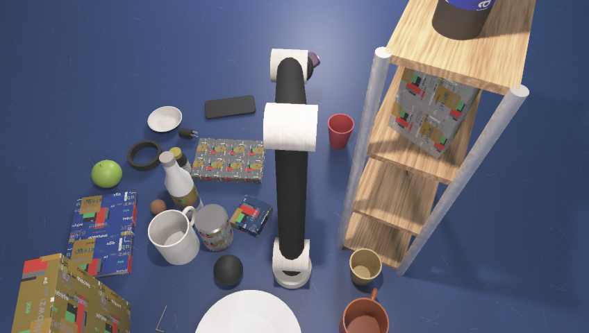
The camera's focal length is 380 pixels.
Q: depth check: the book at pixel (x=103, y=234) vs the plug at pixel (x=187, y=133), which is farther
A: the plug
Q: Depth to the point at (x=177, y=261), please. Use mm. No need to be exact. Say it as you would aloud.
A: eight hundred eighty-four millimetres
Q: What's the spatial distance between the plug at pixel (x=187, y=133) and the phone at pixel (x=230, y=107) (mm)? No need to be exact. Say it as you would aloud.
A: one hundred sixty-three millimetres
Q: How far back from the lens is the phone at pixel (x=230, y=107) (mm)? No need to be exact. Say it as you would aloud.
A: one thousand one hundred seventy-five millimetres
